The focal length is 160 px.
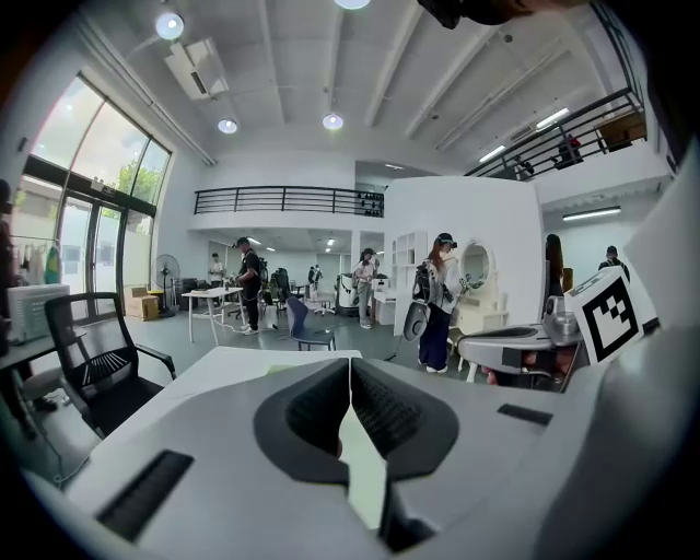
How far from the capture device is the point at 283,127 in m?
4.688

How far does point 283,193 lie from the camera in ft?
16.361

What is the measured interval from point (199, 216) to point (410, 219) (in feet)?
22.178

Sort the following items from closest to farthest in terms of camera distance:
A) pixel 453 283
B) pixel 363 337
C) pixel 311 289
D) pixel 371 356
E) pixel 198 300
pixel 453 283, pixel 371 356, pixel 363 337, pixel 198 300, pixel 311 289

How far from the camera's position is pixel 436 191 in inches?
108.17

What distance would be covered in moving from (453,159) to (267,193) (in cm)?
787.6

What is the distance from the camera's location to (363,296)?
12.497 ft

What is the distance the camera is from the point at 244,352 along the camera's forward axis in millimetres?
702

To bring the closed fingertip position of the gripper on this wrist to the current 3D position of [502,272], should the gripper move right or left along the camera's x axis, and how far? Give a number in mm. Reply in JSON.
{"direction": "right", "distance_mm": 1895}

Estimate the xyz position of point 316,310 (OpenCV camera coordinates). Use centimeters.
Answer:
(-94.8, 100.4, 476.2)

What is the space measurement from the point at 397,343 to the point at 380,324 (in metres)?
1.112

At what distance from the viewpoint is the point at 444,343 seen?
180.2 centimetres

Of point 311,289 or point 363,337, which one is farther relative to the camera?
point 311,289

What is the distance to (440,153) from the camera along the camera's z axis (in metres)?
5.720

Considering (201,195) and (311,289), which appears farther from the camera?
(311,289)

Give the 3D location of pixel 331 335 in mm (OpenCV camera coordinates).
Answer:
(-203, 712, 1916)

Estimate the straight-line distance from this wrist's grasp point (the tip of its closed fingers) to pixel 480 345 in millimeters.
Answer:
131

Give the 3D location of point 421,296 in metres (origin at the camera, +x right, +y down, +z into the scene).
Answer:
(0.870, 0.252, 1.885)

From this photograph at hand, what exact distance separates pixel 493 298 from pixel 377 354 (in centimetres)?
179.0

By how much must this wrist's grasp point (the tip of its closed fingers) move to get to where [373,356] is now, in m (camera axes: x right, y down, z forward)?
(0.360, 1.150, 2.222)

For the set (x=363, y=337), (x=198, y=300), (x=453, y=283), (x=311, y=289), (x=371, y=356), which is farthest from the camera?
(x=311, y=289)

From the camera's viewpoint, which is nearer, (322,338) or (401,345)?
(322,338)

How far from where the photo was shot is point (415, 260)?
124.36 inches

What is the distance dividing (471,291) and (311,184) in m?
5.497

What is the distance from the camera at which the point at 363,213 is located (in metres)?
5.699

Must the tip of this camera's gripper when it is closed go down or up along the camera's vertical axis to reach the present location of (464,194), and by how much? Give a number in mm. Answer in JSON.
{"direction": "up", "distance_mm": 1334}

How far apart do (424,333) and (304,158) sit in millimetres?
6384
